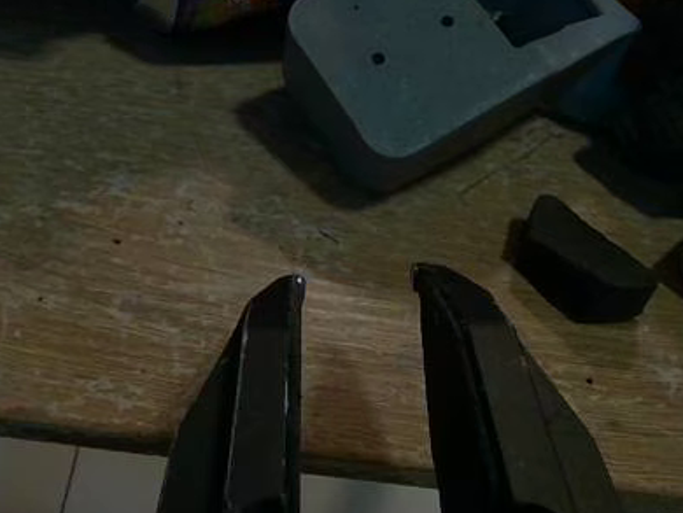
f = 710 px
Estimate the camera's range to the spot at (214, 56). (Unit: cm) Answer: roughly 18.7 cm
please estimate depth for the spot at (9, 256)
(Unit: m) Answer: roughly 0.142 m
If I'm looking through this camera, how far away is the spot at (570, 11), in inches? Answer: roughly 7.1 in
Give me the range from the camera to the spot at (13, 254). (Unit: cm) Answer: roughly 14.2 cm
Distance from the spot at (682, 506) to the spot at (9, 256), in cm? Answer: roughly 14.0 cm
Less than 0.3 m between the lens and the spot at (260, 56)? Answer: yes
